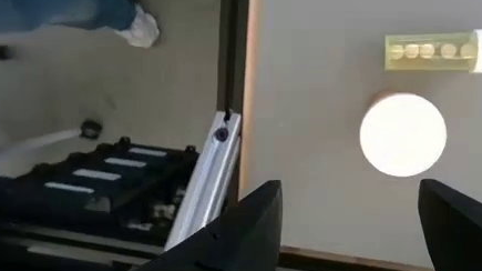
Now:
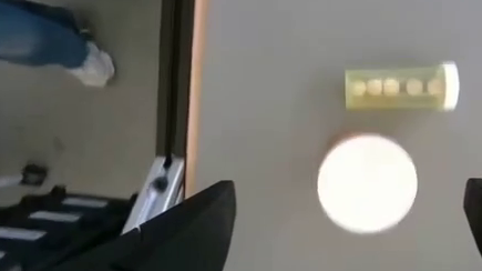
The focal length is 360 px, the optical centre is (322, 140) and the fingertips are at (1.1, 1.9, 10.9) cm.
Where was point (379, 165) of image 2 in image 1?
[414, 120]
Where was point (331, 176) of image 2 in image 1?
[372, 129]
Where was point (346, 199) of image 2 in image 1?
[385, 148]
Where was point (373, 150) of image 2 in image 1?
[409, 107]
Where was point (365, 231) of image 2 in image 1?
[398, 177]
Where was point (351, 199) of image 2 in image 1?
[389, 148]
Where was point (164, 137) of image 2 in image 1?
[224, 94]
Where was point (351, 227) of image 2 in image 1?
[387, 173]
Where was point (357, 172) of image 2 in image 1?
[395, 125]
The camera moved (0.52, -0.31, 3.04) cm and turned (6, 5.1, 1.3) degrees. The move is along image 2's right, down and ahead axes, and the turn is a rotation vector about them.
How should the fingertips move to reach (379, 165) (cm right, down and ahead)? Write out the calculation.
In image 1: (414, 120)
Lens distortion: small
Corrected for the turn = (414, 120) rotated by (-6, -5.1, -1.3) degrees = (380, 156)
Disparity in y = 156 - 165 = -9 px, too small to triangulate
Depth ~ 16.1 cm
Right of the camera = (x - centre x) * depth / focal length = (379 - 322) * 16.1 / 360 = 2.5 cm
Down from the camera = (y - centre y) * depth / focal length = (165 - 140) * 16.1 / 360 = 1.1 cm
Offset = (right, down, depth) - fingertips = (2.5, 1.1, 16.1) - (1.1, 1.9, 10.9) = (1.4, -0.8, 5.2) cm
Would closing now pinch that exact spot? no
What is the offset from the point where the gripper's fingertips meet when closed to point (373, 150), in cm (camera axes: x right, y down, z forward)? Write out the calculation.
In image 1: (409, 107)
Lens distortion: small
Corrected for the turn = (409, 107) rotated by (-6, -5.1, -1.3) degrees = (375, 143)
Disparity in y = 143 - 150 = -7 px, too small to triangulate
Depth ~ 16.0 cm
Right of the camera = (x - centre x) * depth / focal length = (373 - 322) * 16.0 / 360 = 2.3 cm
Down from the camera = (y - centre y) * depth / focal length = (150 - 140) * 16.0 / 360 = 0.4 cm
Offset = (right, down, depth) - fingertips = (2.3, 0.4, 16.0) - (1.1, 1.9, 10.9) = (1.2, -1.5, 5.1) cm
Would closing now pinch that exact spot? no
